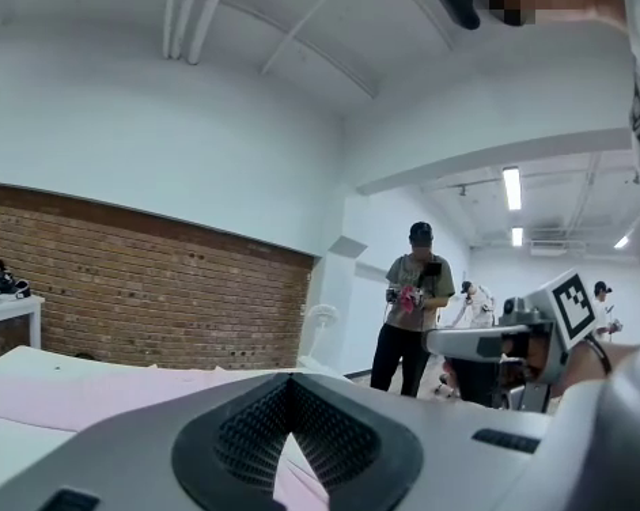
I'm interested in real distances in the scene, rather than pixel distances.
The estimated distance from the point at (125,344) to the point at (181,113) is 69.4 in.
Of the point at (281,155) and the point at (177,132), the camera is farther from the point at (281,155).
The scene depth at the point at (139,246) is 43.0 in.
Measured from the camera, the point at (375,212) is 106.5 in away.
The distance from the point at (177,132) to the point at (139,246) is 34.5 in.
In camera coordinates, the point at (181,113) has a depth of 46.2 in.
